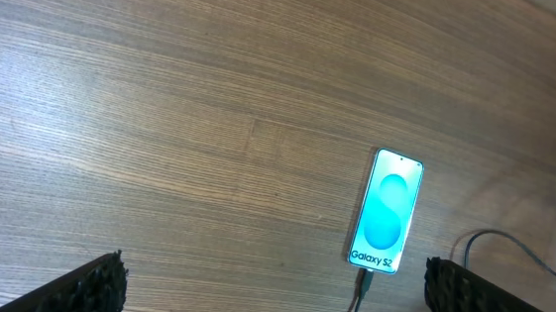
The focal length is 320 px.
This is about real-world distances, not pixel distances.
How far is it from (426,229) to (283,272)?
19.8cm

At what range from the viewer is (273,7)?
0.372m

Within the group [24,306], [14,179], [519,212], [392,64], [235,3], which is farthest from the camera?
[519,212]

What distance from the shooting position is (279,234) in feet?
1.198

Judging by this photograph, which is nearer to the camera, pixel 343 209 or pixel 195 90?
pixel 195 90

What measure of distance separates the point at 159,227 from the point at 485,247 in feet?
1.409

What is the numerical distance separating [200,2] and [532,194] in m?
0.526

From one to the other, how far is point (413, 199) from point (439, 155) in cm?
7.4

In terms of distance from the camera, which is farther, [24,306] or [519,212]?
[519,212]

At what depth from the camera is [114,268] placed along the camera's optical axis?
90 mm

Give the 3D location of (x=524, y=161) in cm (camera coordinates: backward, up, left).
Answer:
(-46.3, -0.9, -36.3)

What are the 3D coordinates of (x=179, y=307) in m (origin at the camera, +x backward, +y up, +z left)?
(-0.335, -0.160, 0.103)

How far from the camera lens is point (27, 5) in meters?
0.310

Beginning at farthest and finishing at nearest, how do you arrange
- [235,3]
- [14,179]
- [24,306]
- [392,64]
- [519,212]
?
[519,212] > [392,64] > [235,3] > [14,179] > [24,306]

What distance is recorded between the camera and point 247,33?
36.4 centimetres

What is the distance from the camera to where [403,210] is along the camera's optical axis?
39.9cm

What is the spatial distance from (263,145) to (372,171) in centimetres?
13.9

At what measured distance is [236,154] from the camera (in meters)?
0.356

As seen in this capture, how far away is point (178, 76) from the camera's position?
343 millimetres

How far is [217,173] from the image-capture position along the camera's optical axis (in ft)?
1.148

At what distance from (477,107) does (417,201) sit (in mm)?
163

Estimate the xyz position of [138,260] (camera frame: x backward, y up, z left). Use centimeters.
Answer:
(-32.6, -10.6, 14.2)
